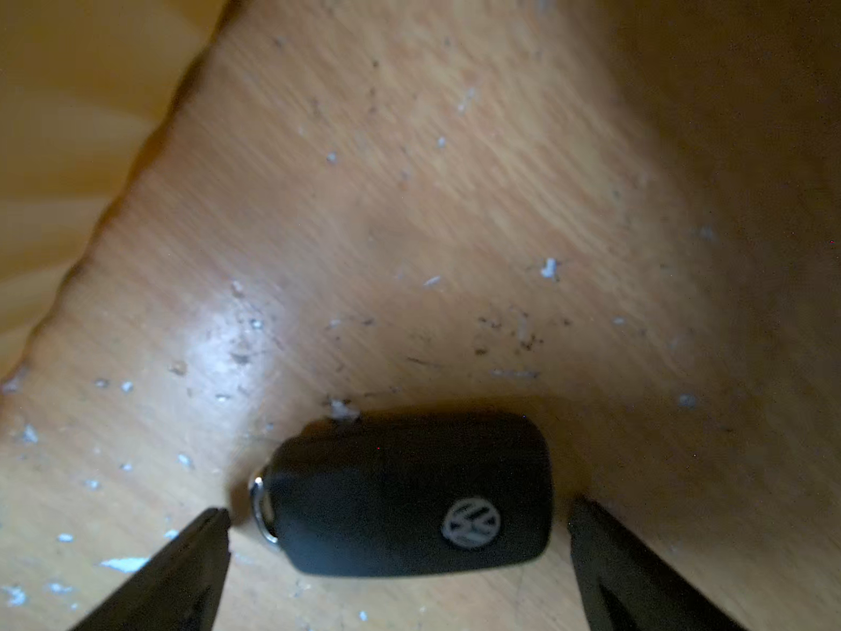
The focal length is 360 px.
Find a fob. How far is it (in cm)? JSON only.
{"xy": [411, 495], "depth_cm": 7.6}
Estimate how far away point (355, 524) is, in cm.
7.9
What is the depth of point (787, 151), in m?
0.071
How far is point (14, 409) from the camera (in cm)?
9.2
